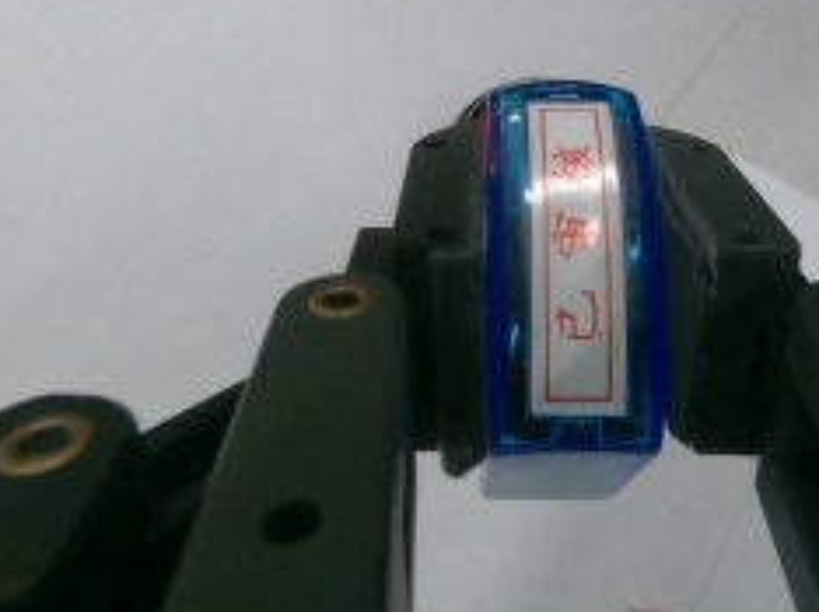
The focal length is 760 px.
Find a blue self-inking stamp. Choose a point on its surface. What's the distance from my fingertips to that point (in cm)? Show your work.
Where the fingertips would meet: pixel (540, 229), depth ≈ 10.8 cm
Blue self-inking stamp: pixel (575, 347), depth ≈ 8.7 cm
Forward = object depth - fingertip depth = 8.7 - 10.8 = -2.1 cm
Right of the fingertips ≈ 0.3 cm
Down from the fingertips ≈ 1.4 cm
Straight-line distance = √(forward² + right² + down²) = √((-2.1)² + 0.3² + 1.4²) = 2.5 cm
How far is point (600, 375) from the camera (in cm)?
8.8
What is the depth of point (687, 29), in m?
0.33
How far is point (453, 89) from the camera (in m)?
0.30
